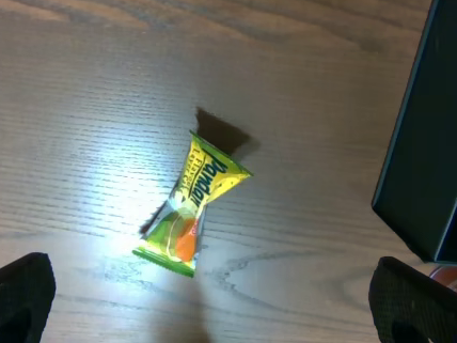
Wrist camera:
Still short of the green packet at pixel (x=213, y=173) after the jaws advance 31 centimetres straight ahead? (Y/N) N
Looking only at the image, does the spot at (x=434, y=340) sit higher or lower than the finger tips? lower
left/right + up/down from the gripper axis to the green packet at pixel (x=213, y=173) 0.3 centimetres to the right, then 5.5 centimetres down
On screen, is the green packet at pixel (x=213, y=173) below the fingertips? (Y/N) N
